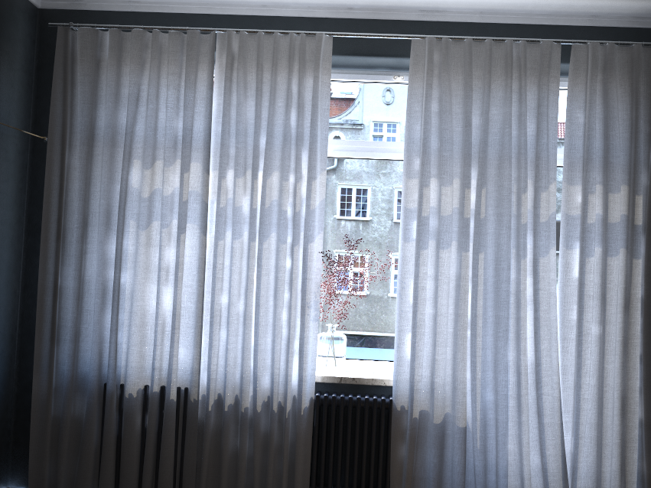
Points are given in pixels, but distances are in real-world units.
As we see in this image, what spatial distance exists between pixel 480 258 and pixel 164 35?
2211 mm

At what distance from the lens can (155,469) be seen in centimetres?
381

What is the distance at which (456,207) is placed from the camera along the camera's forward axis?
12.4 ft

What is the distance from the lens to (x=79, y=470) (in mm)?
3797

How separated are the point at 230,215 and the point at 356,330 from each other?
1051 millimetres

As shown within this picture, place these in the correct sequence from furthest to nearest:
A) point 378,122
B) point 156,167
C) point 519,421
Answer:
point 378,122, point 156,167, point 519,421

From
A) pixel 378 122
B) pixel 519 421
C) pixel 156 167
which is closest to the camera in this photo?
pixel 519 421

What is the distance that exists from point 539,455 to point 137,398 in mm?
2247

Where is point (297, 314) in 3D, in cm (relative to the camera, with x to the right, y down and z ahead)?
(-15, 40, 381)

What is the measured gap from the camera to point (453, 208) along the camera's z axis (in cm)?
378

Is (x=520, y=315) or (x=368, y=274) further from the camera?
(x=368, y=274)

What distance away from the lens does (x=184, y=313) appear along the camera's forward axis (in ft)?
12.7

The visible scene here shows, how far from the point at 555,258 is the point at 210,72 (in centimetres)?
220

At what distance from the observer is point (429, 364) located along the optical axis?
3.73m

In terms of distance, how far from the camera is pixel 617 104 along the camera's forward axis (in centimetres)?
374

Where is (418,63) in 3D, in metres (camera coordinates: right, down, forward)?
(0.53, -1.02, 3.85)

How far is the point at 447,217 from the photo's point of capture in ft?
12.3

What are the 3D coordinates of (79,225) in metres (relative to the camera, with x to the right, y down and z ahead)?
(-1.39, -0.11, 3.89)

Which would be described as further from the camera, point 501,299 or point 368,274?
point 368,274

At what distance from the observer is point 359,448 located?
3897mm

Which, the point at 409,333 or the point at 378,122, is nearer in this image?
the point at 409,333

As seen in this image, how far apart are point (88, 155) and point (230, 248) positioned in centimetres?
98

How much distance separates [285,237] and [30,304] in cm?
161
